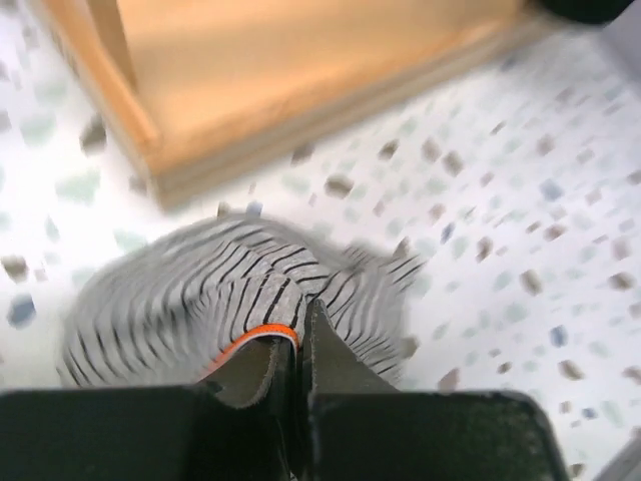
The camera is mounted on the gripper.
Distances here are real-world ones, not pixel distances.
[request] Give me the direct distance from the spot at (31, 284) to the spot at (409, 237).
[reply] Approx. 0.248 meters.
[request] What distance is there between the spot at (110, 263) and the spot at (31, 30)?
[reply] Approx. 0.194 meters.
[request] distance between the spot at (393, 97) and the spot at (403, 32)?
[reply] Approx. 0.106 meters.
[request] Estimate depth: the spot at (409, 237).
[reply] Approx. 0.301 meters.
